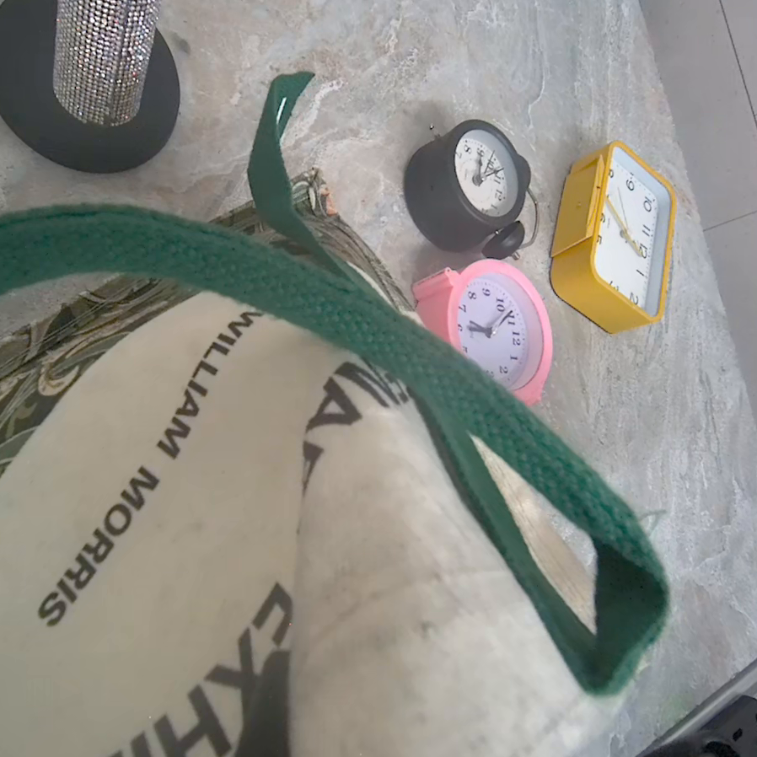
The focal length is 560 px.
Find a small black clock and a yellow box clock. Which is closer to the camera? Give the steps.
Small black clock: pixel (466, 179), depth ~ 43.5 cm
Yellow box clock: pixel (612, 232), depth ~ 50.0 cm
Compare the depths: 43.5 < 50.0
Answer: small black clock
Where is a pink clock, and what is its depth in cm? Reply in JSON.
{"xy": [483, 309], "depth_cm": 43.8}
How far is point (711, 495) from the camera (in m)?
0.556
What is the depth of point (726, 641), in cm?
52.5
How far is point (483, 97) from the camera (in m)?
0.509
